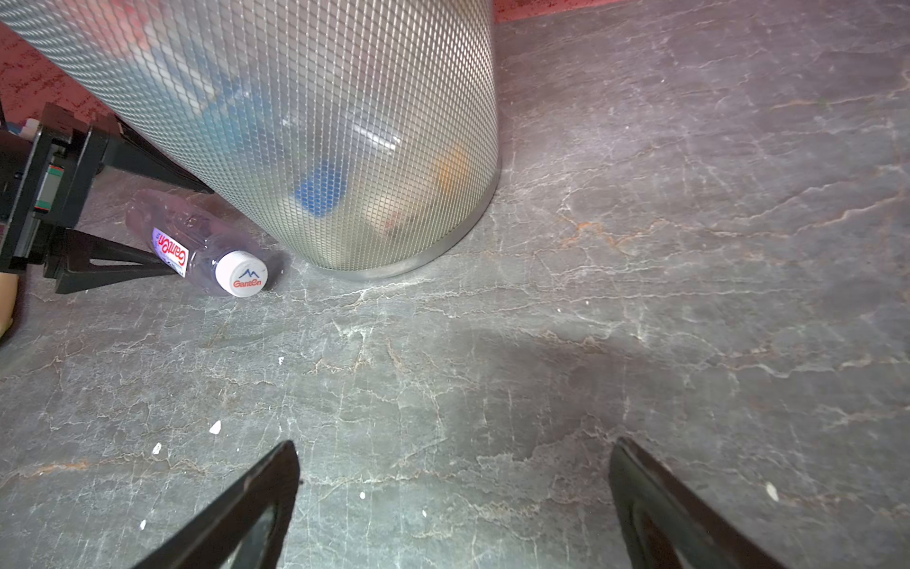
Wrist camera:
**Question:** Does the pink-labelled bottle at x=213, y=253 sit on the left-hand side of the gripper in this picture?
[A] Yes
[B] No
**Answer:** A

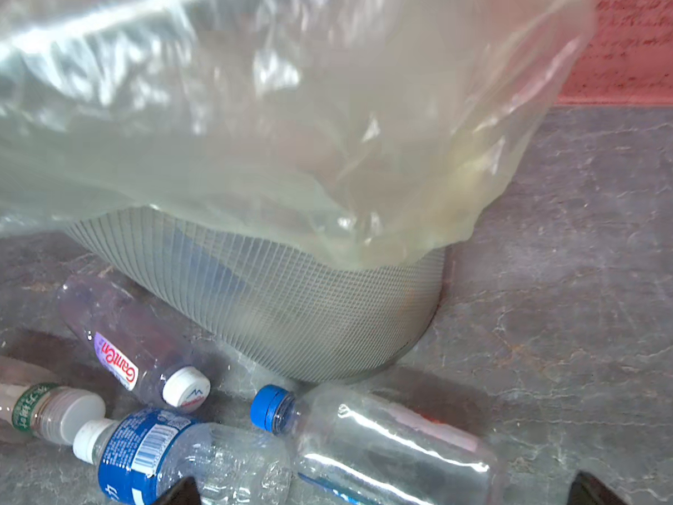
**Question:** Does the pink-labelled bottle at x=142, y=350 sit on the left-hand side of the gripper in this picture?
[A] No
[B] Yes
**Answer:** B

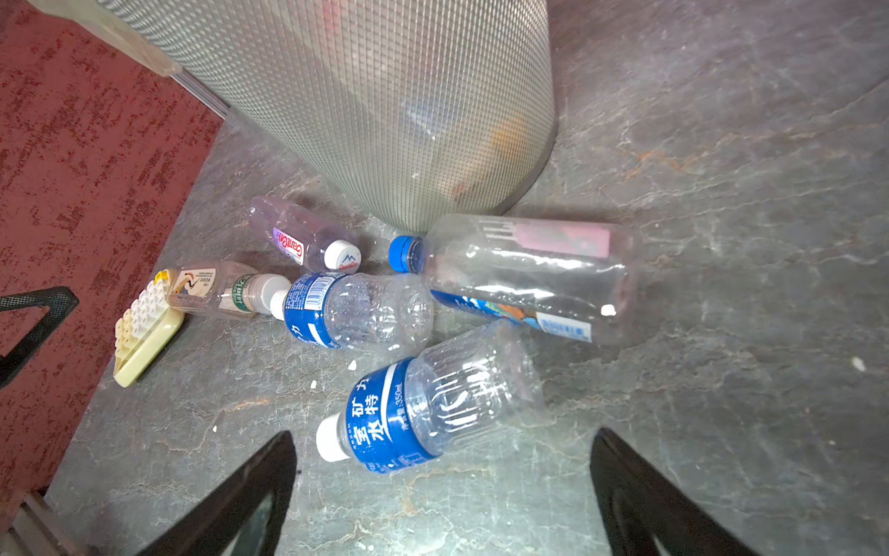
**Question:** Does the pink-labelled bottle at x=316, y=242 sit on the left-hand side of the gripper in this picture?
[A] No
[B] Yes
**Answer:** B

